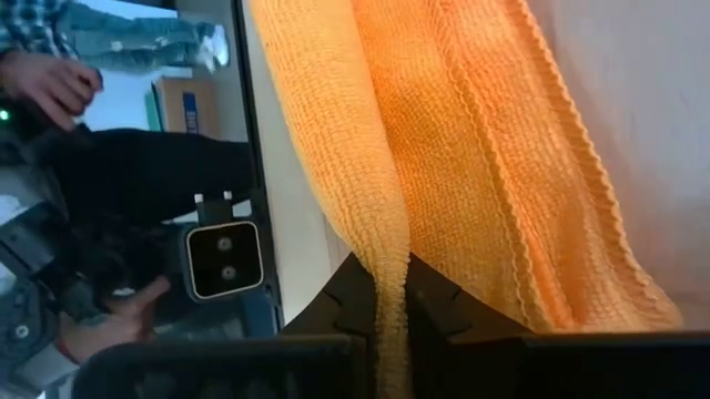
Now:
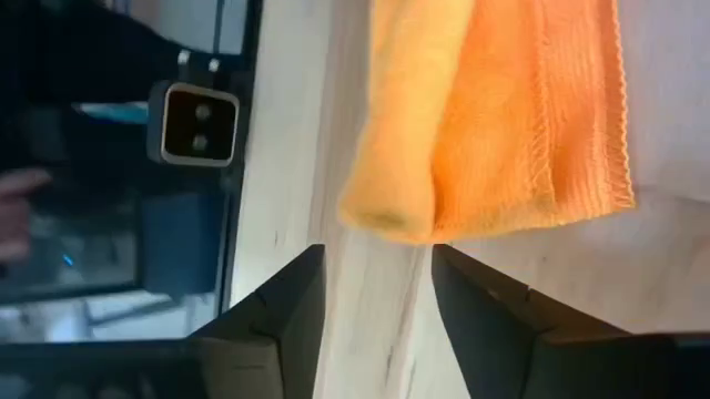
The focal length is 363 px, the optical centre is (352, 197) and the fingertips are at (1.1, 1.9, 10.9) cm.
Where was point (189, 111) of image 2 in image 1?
[210, 248]
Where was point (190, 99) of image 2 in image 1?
[210, 235]
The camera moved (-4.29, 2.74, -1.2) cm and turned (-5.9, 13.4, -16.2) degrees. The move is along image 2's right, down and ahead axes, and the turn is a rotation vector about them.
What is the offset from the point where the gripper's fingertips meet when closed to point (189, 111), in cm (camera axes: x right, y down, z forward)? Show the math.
In image 1: (210, 248)
Lens distortion: small
Corrected for the turn = (210, 248) rotated by (5.9, -13.4, 16.2) degrees = (97, 155)
Parallax in x = 97 - 189 = -92 px
Pixels from centre = 97 - 352 = -255 px
Depth = (focal length * move right - pixels from centre * move ahead) / parallax = (363 * (-4.29) - (-255) * (-1.2)) / (-92) = (-1557.27 - 306) / (-92) = -1863.27 / (-92) = 20.3 cm
Right of the camera = (x - centre x) * depth / focal length = (189 - 352) * 20.3 / 363 = -9.1 cm
Down from the camera = (y - centre y) * depth / focal length = (111 - 197) * 20.3 / 363 = -4.8 cm
Offset = (right, down, depth) - fingertips = (-9.1, -4.8, 20.3) - (1.1, 1.9, 10.9) = (-10.2, -6.7, 9.4) cm
Between the fingers? no
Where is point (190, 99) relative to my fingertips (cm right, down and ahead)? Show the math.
In image 1: (210, 235)
Lens distortion: small
Corrected for the turn = (210, 235) rotated by (5.9, -13.4, 16.2) degrees = (101, 141)
Parallax in x = 101 - 190 = -89 px
Pixels from centre = 101 - 352 = -251 px
Depth = (focal length * move right - pixels from centre * move ahead) / parallax = (363 * (-4.29) - (-251) * (-1.2)) / (-89) = (-1557.27 - 301.2) / (-89) = -1858.47 / (-89) = 20.9 cm
Right of the camera = (x - centre x) * depth / focal length = (190 - 352) * 20.9 / 363 = -9.3 cm
Down from the camera = (y - centre y) * depth / focal length = (99 - 197) * 20.9 / 363 = -5.6 cm
Offset = (right, down, depth) - fingertips = (-9.3, -5.6, 20.9) - (1.1, 1.9, 10.9) = (-10.4, -7.5, 10.0) cm
Between the fingers? no
